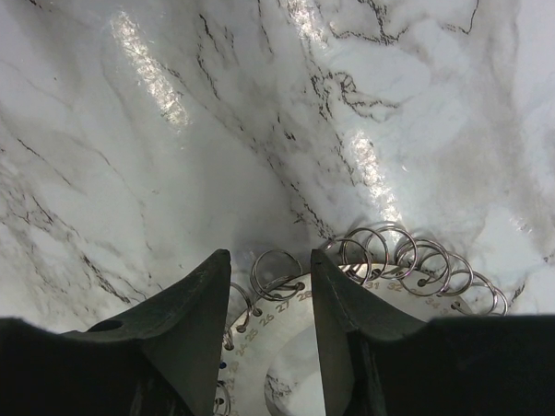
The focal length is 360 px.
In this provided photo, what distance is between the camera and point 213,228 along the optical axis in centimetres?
15.9

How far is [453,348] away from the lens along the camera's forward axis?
0.106 ft

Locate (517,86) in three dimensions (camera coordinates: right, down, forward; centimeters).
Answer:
(9.3, -4.7, 13.7)

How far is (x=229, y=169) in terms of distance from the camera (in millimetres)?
150

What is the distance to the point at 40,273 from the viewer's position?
0.169 m

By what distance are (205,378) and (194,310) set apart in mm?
24

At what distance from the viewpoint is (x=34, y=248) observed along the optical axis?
0.164 metres

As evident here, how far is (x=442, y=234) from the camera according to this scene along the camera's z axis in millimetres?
159

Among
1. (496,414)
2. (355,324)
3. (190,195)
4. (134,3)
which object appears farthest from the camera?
(190,195)

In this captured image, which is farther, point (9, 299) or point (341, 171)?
point (9, 299)

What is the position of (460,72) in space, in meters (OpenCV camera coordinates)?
(0.070, -0.052, 0.136)

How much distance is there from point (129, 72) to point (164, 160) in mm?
36

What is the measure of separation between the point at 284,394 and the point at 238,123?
0.144 m

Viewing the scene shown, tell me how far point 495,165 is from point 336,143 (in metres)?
0.067

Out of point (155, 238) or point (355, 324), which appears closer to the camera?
point (355, 324)

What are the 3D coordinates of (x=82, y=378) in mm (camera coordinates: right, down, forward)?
(-25, 22, 47)

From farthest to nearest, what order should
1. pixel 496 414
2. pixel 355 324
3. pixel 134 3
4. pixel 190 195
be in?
pixel 190 195, pixel 134 3, pixel 355 324, pixel 496 414

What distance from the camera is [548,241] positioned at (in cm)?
16.0

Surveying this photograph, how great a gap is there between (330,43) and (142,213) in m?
0.103

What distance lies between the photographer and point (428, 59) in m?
0.135

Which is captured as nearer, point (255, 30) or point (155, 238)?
point (255, 30)

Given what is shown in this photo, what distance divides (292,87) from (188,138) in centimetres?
4.6

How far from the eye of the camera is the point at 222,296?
128 millimetres
